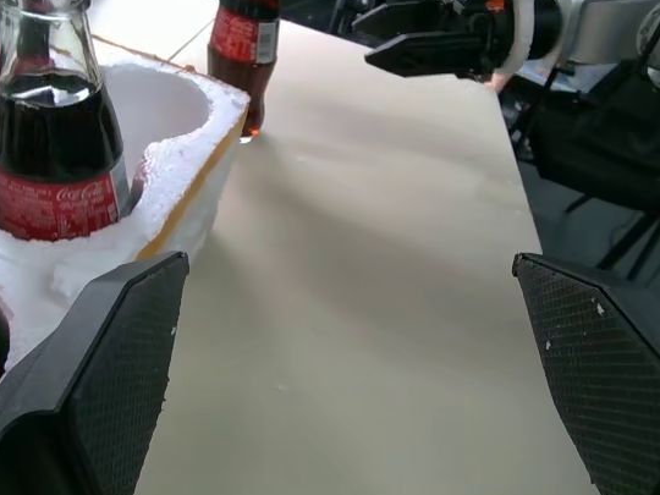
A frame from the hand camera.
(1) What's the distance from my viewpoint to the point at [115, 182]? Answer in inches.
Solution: about 7.4 in
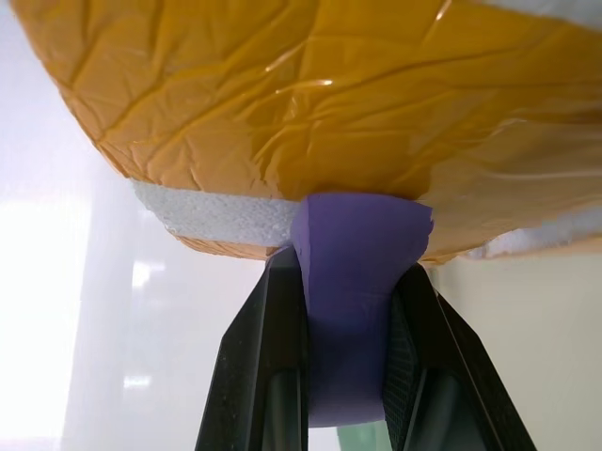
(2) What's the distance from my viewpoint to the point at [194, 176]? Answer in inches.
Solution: about 2.7 in
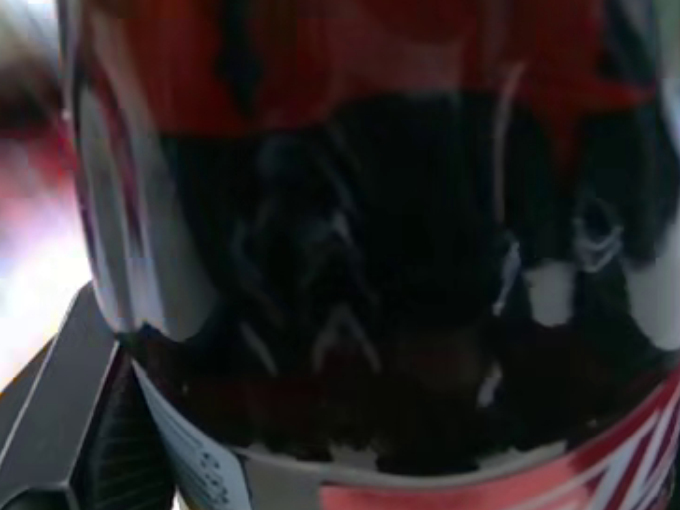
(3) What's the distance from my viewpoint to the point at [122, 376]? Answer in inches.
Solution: about 2.6 in
